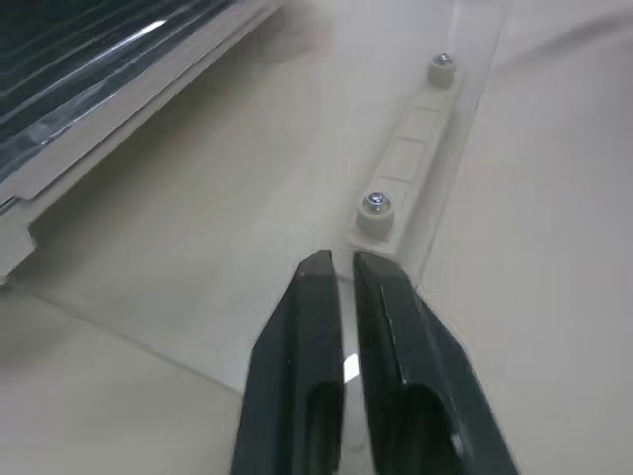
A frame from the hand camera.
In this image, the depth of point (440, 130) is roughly 16.8 centimeters.
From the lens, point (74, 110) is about 14.5 centimeters away.
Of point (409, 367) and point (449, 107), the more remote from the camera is point (449, 107).
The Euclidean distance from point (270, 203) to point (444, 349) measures 11.0 centimeters.
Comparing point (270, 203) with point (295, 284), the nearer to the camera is point (295, 284).
